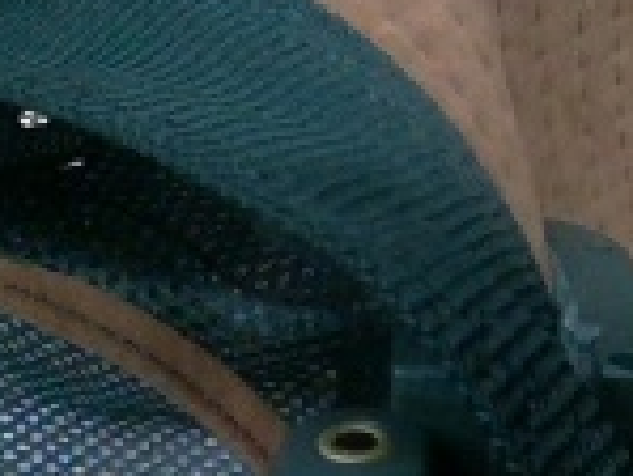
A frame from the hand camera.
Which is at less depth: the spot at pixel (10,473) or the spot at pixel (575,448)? spot at pixel (575,448)
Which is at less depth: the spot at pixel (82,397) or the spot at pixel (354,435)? spot at pixel (354,435)
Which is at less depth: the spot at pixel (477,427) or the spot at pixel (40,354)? spot at pixel (477,427)
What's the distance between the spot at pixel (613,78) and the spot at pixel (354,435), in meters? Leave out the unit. 0.110
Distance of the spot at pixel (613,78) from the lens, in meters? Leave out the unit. 0.164
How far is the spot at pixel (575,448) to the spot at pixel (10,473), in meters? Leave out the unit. 0.101
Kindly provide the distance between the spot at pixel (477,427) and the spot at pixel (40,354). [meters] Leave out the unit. 0.094
